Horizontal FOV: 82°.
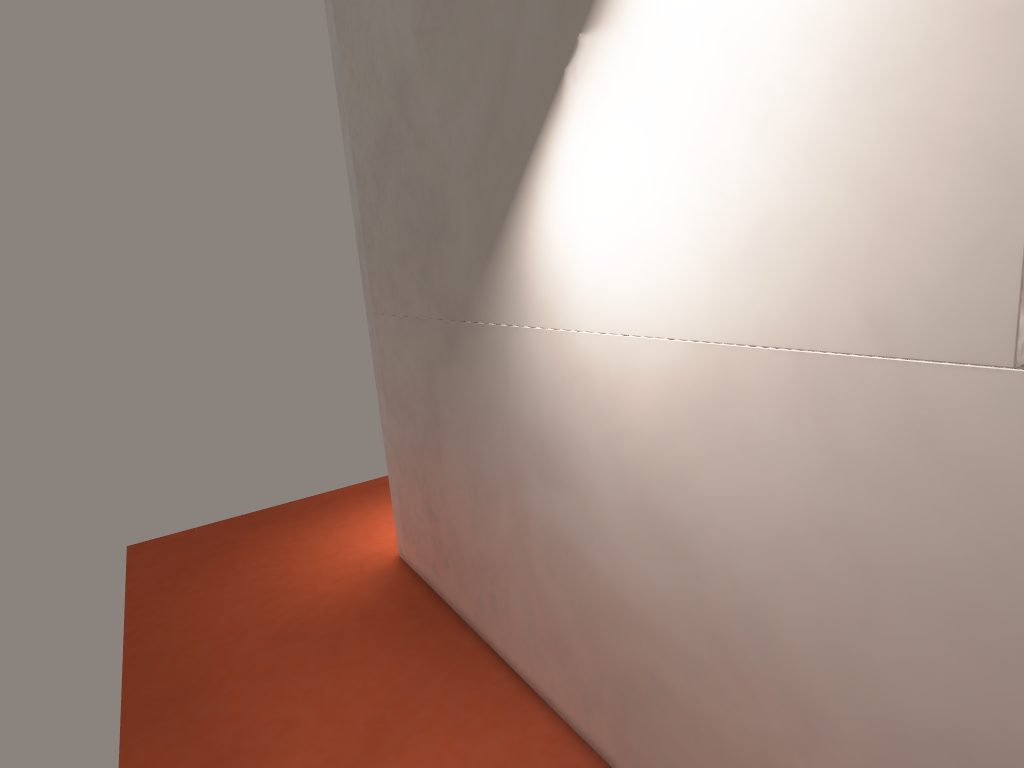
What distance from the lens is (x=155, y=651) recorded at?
184.2 centimetres

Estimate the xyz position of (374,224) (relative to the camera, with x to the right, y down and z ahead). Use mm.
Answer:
(-441, -511, 1903)

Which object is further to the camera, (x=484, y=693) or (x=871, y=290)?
(x=484, y=693)

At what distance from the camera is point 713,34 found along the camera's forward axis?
761 mm

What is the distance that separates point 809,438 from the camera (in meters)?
0.75

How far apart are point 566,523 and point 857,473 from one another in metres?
0.66

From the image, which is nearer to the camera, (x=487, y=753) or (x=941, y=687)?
(x=941, y=687)

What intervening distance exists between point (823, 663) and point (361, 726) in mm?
1138

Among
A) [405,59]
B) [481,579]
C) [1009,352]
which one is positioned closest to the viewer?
[1009,352]

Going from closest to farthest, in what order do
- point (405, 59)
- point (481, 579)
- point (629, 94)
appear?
point (629, 94)
point (405, 59)
point (481, 579)

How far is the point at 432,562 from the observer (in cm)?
201.3

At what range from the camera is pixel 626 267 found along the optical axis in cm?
97.1

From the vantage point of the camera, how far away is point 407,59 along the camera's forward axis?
1499 millimetres

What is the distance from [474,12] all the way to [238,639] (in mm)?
1867

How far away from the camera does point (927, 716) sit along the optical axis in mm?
686

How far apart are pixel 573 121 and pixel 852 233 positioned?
1.738 ft

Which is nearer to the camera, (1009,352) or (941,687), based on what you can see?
(1009,352)

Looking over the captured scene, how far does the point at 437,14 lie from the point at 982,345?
126.3cm

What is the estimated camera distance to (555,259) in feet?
3.70

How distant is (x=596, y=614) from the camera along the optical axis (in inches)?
48.33

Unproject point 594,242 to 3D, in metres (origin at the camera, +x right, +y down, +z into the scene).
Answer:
(0.143, -0.245, 1.026)

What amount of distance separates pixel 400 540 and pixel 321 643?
1.720ft

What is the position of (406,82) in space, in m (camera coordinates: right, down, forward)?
(-0.272, -0.776, 1.527)
